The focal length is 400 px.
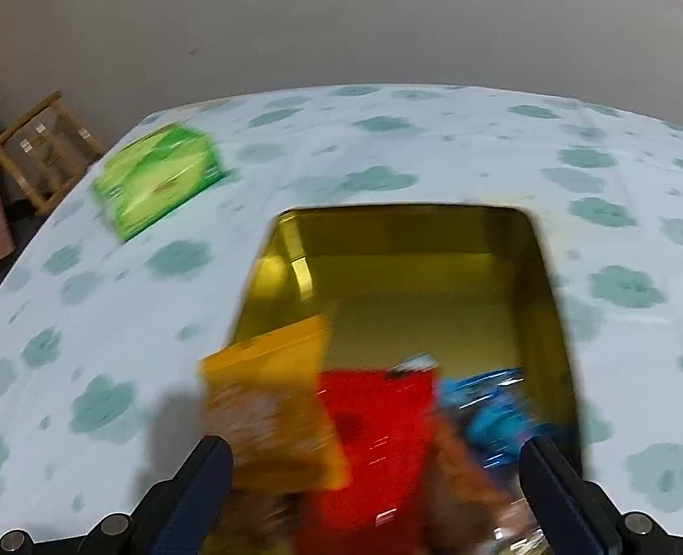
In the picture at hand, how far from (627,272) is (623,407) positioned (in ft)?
0.397

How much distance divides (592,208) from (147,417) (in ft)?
1.320

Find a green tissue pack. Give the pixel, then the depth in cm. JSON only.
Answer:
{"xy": [153, 178], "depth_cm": 37.4}

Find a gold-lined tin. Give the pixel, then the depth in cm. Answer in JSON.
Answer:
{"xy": [416, 252], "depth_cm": 29.3}

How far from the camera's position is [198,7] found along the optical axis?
3.415ft

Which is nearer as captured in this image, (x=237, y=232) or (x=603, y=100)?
(x=237, y=232)

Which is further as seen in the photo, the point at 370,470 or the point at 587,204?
the point at 587,204

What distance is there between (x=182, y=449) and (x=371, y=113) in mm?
430

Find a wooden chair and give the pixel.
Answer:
[43,154]

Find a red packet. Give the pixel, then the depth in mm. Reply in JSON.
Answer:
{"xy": [370, 449], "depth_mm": 159}

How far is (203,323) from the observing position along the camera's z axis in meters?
0.289

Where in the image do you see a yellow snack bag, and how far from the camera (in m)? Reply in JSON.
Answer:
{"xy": [273, 409], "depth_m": 0.158}

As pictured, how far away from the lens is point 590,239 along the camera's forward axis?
11.45 inches

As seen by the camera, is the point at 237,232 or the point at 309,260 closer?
the point at 309,260

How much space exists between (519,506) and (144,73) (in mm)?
1607

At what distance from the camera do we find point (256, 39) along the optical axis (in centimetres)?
110.7

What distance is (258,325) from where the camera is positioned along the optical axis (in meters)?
0.242

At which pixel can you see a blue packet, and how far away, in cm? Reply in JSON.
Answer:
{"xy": [489, 415], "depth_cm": 16.9}

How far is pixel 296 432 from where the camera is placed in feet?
0.504

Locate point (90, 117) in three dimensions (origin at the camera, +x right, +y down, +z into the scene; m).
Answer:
(-1.066, -0.711, 1.383)

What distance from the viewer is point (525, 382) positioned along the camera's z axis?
8.62 inches

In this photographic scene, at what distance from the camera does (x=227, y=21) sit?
1070mm

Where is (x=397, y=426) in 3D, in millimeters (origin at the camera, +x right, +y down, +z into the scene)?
(23, 63, 162)
